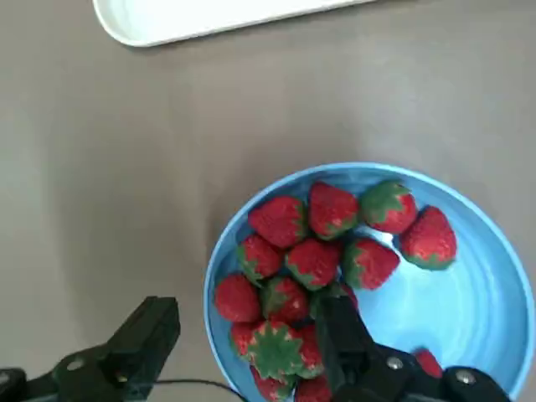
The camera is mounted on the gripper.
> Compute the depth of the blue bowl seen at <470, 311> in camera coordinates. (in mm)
About 204mm.
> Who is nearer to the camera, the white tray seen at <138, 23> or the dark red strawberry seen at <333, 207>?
The dark red strawberry.
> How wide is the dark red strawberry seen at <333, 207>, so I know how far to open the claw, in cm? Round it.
About 3cm.
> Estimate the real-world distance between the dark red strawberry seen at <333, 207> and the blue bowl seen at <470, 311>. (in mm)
About 114mm.
